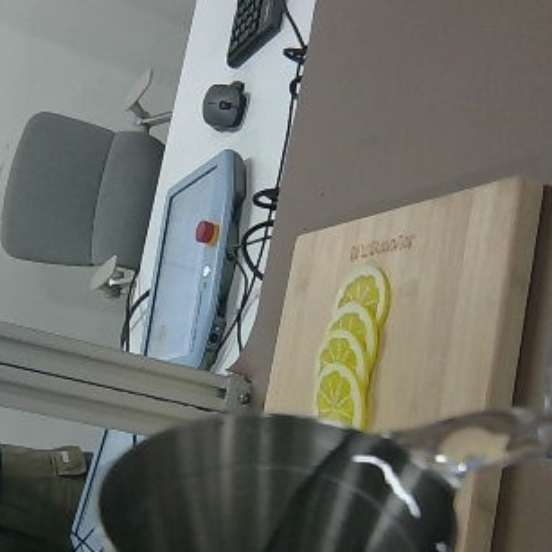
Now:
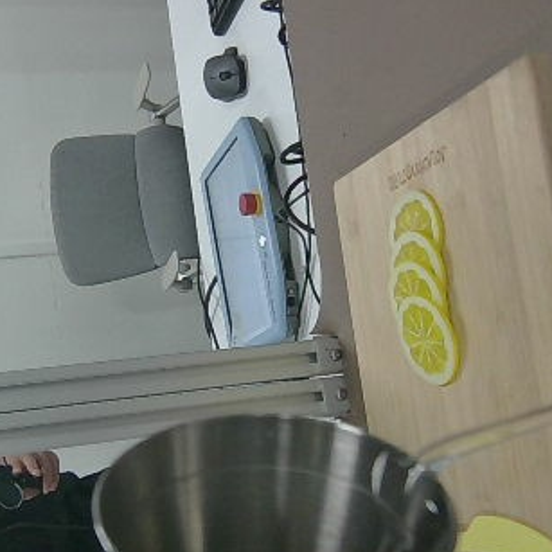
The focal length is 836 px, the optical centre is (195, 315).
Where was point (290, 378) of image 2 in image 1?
[194, 405]
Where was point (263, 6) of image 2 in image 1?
[285, 52]
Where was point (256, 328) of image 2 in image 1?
[171, 352]
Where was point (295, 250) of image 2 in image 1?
[235, 290]
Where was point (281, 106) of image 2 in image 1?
[268, 152]
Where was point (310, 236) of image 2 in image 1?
[254, 281]
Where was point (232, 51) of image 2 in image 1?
[239, 85]
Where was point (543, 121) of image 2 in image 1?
[515, 241]
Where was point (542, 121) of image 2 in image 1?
[513, 240]
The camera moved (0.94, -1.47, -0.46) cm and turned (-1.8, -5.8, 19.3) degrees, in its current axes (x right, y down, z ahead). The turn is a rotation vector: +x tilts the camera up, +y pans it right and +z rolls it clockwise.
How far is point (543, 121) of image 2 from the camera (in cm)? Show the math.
Match in image 1: (515, 241)
Lens distortion: small
Without the rotation = (515, 241) rotated by (1.8, 5.8, -19.3) degrees = (567, 90)
Disparity in y = 90 - 121 = -31 px
Pixels from centre = 90 - 315 = -225 px
Depth = (focal length * move down - pixels from centre * move ahead) / disparity = (836 * (-1.47) - (-225) * (-0.46)) / (-31) = (-1228.92 - 103.5) / (-31) = -1332.42 / (-31) = 43.0 cm
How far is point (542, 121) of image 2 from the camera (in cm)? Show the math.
Match in image 1: (513, 240)
Lens distortion: small
Without the rotation = (513, 240) rotated by (1.8, 5.8, -19.3) degrees = (564, 90)
Disparity in y = 90 - 121 = -31 px
Pixels from centre = 90 - 315 = -225 px
Depth = (focal length * move down - pixels from centre * move ahead) / disparity = (836 * (-1.47) - (-225) * (-0.46)) / (-31) = (-1228.92 - 103.5) / (-31) = -1332.42 / (-31) = 43.0 cm
